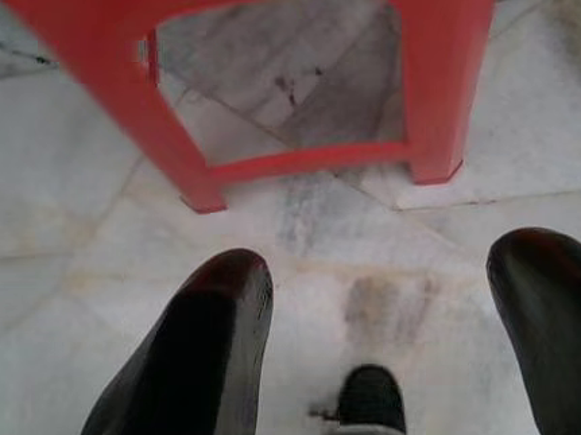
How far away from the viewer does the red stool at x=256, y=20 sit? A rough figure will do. 712 mm
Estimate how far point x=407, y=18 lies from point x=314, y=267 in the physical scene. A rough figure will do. 394 mm
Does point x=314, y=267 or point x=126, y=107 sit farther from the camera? Point x=314, y=267
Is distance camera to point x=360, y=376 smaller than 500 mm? Nope
